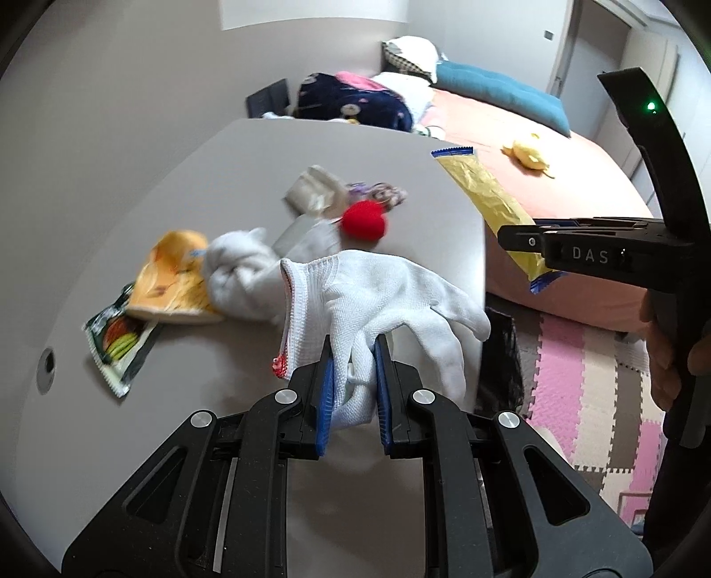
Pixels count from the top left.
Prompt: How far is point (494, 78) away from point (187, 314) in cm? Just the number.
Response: 224.8

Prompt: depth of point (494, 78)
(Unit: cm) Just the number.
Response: 138.8

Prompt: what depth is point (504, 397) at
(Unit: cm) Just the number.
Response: 71.1

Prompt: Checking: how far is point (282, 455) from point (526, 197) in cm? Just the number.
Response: 104.5

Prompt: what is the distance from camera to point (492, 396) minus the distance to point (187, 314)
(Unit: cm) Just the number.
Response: 56.2

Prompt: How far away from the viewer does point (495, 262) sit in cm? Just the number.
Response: 91.6

